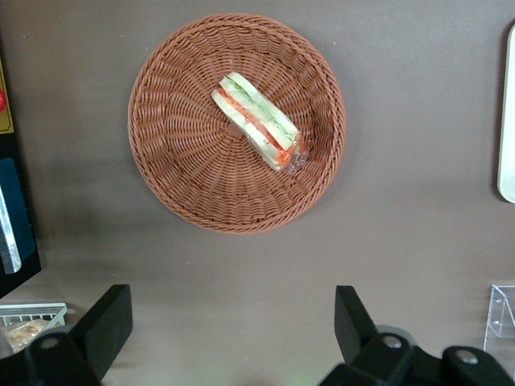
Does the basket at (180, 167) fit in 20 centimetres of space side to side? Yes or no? no
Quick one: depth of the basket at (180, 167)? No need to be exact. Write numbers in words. fifty-four centimetres
